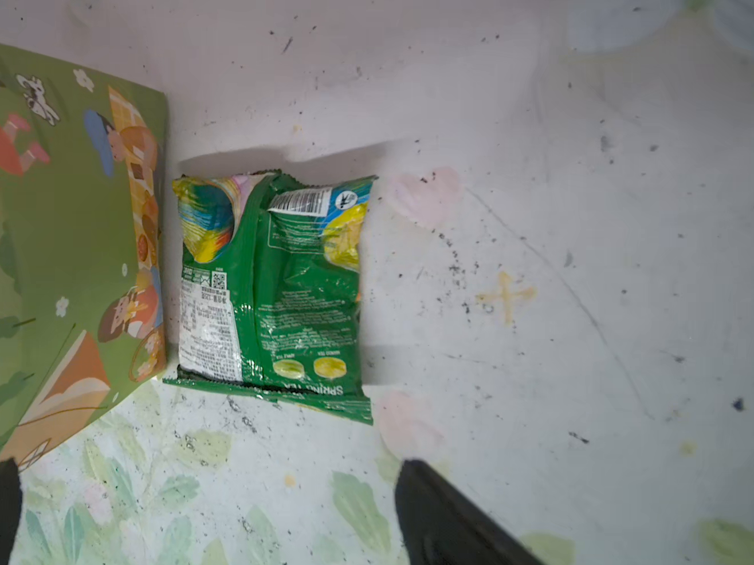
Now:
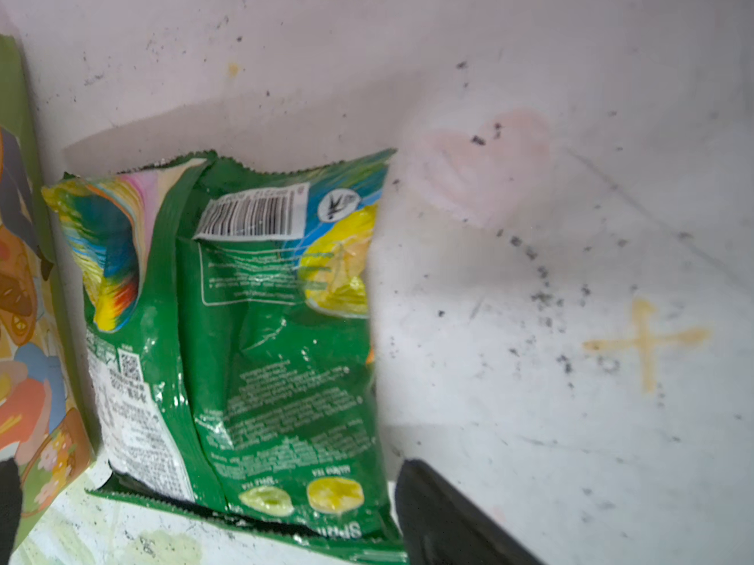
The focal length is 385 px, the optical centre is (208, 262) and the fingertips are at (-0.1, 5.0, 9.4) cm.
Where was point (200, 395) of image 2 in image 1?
[260, 296]
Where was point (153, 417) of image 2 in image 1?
[228, 313]
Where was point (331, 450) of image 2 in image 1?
[330, 340]
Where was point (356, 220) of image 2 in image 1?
[355, 210]
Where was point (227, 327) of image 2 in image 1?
[279, 262]
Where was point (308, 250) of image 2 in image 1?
[328, 225]
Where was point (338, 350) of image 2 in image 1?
[339, 289]
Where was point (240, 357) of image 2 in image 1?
[283, 282]
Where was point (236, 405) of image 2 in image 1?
[279, 306]
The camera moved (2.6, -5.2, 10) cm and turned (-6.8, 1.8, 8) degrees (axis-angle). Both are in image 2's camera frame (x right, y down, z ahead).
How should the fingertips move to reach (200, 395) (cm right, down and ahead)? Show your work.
Same point in image 1: (260, 296)
Lens distortion: small
With the camera's turn undone = (260, 296) rotated by (6.8, -1.8, -8) degrees = (249, 244)
Parallax in y = 244 - 395 = -151 px
Pixels from centre = 244 - 262 = -18 px
Depth = (focal length * move down - pixels from centre * move ahead) / parallax = (385 * (-5.2) - (-18) * 10) / (-151) = (-2002 - (-180)) / (-151) = -1822 / (-151) = 12.1 cm
Right of the camera ≈ -0.3 cm
Down from the camera ≈ 3.9 cm
Offset = (right, down, depth) - fingertips = (-0.3, 3.9, 12.1) - (-0.1, 5.0, 9.4) = (-0.2, -1.1, 2.7) cm
Between the fingers? no
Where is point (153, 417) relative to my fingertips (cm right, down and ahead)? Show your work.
Same point in image 1: (228, 313)
Lens distortion: small
With the camera's turn undone = (228, 313) rotated by (6.8, -1.8, -8) degrees = (219, 265)
Parallax in y = 265 - 417 = -152 px
Pixels from centre = 265 - 262 = 3 px
Depth = (focal length * move down - pixels from centre * move ahead) / parallax = (385 * (-5.2) - 3 * 10) / (-152) = (-2002 - 30) / (-152) = -2032 / (-152) = 13.4 cm
Right of the camera ≈ -1.9 cm
Down from the camera ≈ 5.0 cm
Offset = (right, down, depth) - fingertips = (-1.9, 5.0, 13.4) - (-0.1, 5.0, 9.4) = (-1.8, 0.0, 4.0) cm
Between the fingers? no
